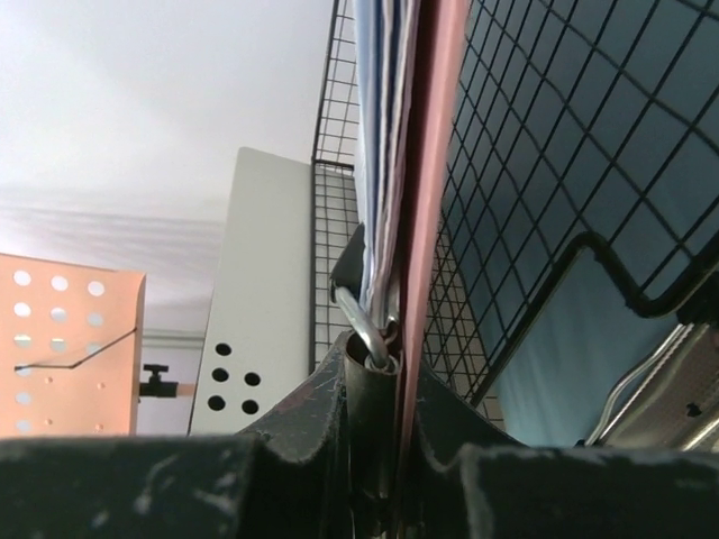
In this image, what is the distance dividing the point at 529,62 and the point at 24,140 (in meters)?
0.575

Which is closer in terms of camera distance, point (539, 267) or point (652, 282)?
point (652, 282)

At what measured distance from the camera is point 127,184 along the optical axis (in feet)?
1.994

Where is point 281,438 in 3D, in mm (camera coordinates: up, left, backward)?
(-25, 11, -72)

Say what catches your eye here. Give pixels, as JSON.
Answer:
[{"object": "thin pink board", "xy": [427, 167]}]

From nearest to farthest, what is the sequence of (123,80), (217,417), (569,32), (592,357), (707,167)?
(707,167) → (569,32) → (592,357) → (217,417) → (123,80)

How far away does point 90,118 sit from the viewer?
1.673ft

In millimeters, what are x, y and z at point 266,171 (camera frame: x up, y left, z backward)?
(72, 67, -364)

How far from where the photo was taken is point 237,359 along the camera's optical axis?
242mm

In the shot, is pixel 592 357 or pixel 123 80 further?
pixel 123 80

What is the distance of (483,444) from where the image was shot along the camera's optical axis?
66mm

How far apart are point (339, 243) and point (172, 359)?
0.839 metres

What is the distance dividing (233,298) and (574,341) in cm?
17.7

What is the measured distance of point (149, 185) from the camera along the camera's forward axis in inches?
24.06

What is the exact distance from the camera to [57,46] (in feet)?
1.422

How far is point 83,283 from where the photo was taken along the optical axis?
63.3 centimetres

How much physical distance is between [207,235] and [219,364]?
511mm

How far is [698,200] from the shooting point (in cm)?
7.7
